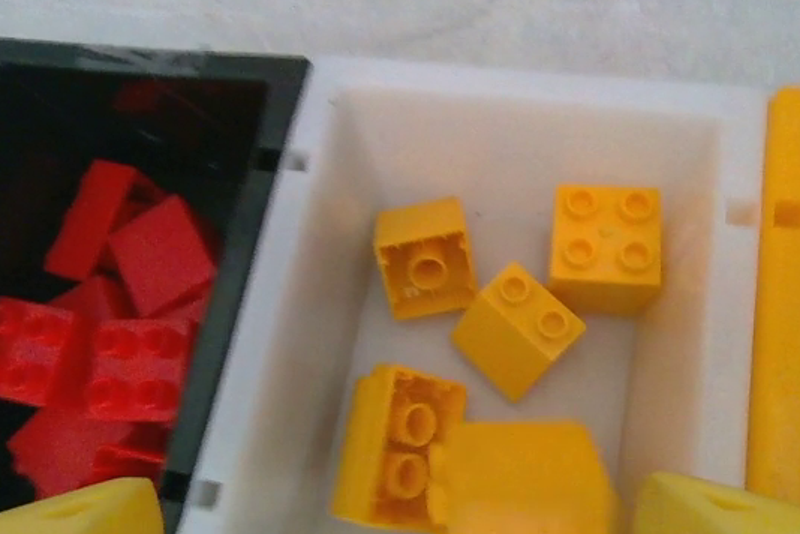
What forward advance puts the fingertips level with the yellow lego at <516, 329>? Roughly is fine.
Answer: Roughly 4 inches ahead of the tips.
For the next grasp on the yellow lego at <516, 329>, shift left or shift right?
Answer: Should be right.
Looking down the gripper's axis, how far ahead of the tips is the white container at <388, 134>? Roughly is fine.
Answer: Roughly 5 inches.
gripper axis vs the white container: inside 0.8 inches? Reply YES or NO.
Answer: NO.
